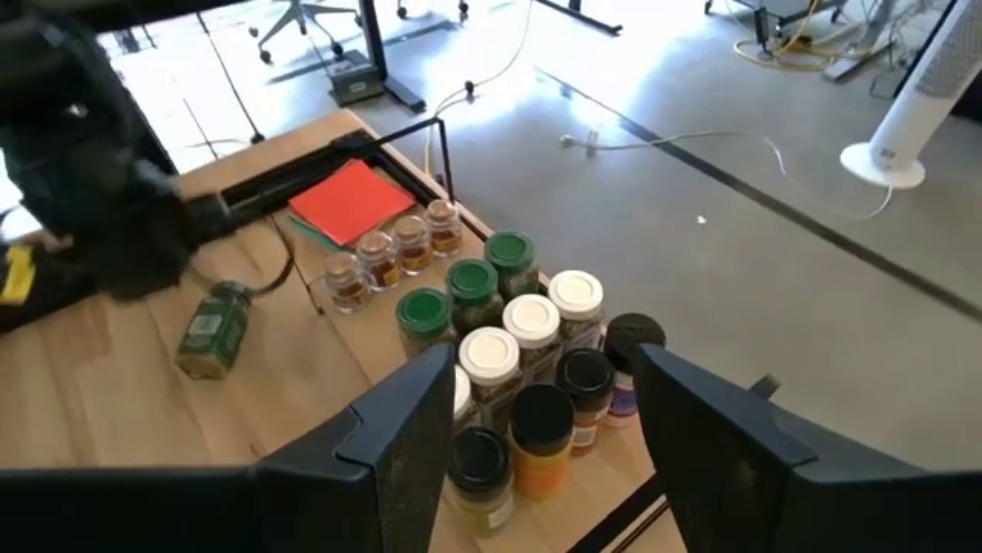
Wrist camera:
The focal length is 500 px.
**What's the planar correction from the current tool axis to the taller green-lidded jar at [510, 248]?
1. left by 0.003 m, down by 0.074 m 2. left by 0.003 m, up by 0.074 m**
1

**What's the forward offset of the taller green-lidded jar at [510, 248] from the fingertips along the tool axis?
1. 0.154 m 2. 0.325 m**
2

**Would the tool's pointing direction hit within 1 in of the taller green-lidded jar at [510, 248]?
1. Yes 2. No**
2

